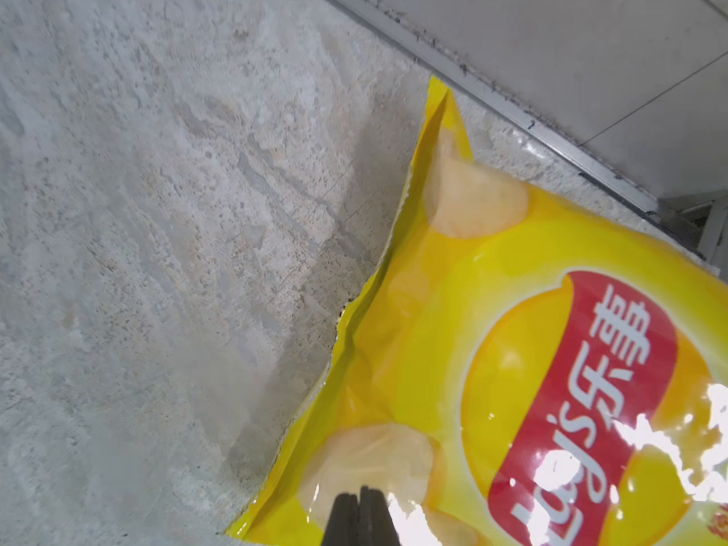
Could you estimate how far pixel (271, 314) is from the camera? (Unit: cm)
15.8
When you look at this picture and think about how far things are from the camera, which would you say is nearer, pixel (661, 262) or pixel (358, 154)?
pixel (661, 262)
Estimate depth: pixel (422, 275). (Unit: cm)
11.5
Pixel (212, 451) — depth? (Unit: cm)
14.7
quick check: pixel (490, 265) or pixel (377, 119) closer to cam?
pixel (490, 265)
